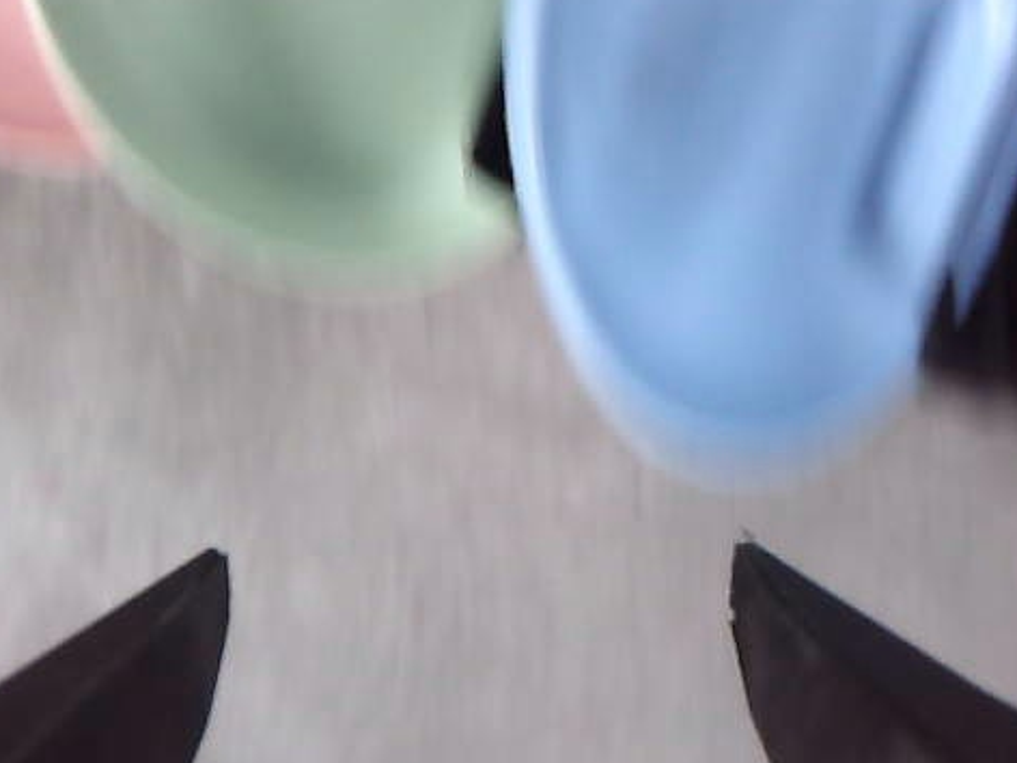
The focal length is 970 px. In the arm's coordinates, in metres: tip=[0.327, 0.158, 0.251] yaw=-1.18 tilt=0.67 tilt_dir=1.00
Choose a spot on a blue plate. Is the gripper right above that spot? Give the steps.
Blue plate: pixel (761, 156)
Spot straight below the gripper: (752, 539)
Error right in the picture ~ 0.019 m
Error up in the picture ~ 0.097 m
Picture right, in the arm's axes = (cos(yaw), sin(yaw)) = (cos(-1.18), sin(-1.18)) = (0.381, -0.925)
Picture up, in the arm's axes = (-sin(yaw), cos(yaw)) = (0.925, 0.381)
Move = error right * picture right + error up * picture up = 0.019 * (0.381, -0.925) + 0.097 * (0.925, 0.381) = (0.097, 0.019) m
New position = tip + move = (0.327, 0.158) + (0.097, 0.019) = (0.424, 0.177) m
Length of the move = sqrt(0.097**2 + 0.019**2) = 0.099 m
Lined up (within 0.02 m)? 0.099 >= 0.02, so no
